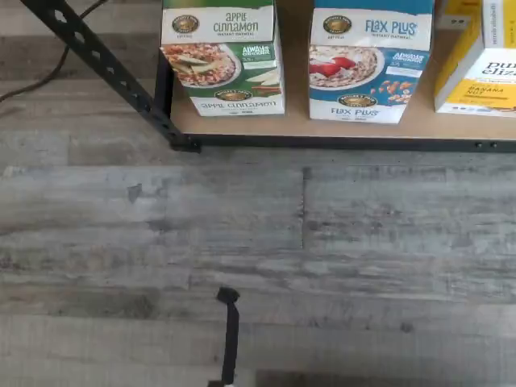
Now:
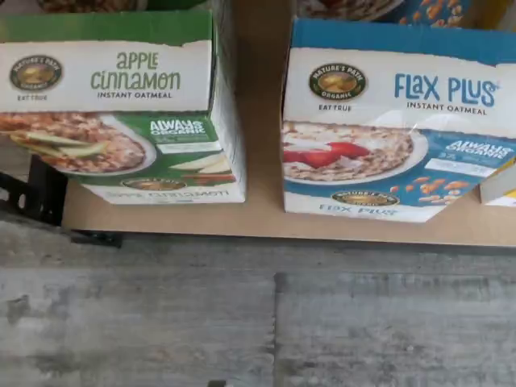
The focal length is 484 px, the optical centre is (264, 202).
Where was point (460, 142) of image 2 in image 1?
[398, 53]
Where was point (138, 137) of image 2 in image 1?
[235, 57]
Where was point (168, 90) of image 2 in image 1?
[252, 31]
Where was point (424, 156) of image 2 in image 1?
[384, 65]
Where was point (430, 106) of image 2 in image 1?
[383, 35]
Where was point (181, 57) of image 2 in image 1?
[258, 14]
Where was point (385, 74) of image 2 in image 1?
[361, 20]
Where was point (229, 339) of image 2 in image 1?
[273, 209]
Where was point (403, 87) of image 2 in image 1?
[369, 26]
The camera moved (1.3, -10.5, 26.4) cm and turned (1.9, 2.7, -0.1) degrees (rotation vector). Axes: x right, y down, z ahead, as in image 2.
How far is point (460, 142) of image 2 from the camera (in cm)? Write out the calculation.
In image 1: (398, 53)
Lens distortion: small
Without the rotation = (398, 53) rotated by (-1.9, -2.7, 0.1) degrees = (373, 72)
Parallax in x = 373 - 460 = -87 px
Pixels from centre = 373 - 264 = 109 px
Depth = (focal length * move right - pixels from centre * move ahead) / parallax = (484 * 1.3 - 109 * 26.4) / (-87) = (629.2 - 2877.6) / (-87) = -2248.4 / (-87) = 25.8 cm
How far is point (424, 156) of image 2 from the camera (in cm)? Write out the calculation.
In image 1: (384, 65)
Lens distortion: small
Without the rotation = (384, 65) rotated by (-1.9, -2.7, 0.1) degrees = (359, 84)
Parallax in y = 84 - 156 = -72 px
Pixels from centre = 84 - 202 = -118 px
Depth = (focal length * move down - pixels from centre * move ahead) / parallax = (484 * (-10.5) - (-118) * 26.4) / (-72) = (-5082 - (-3115.2)) / (-72) = -1966.8 / (-72) = 27.3 cm
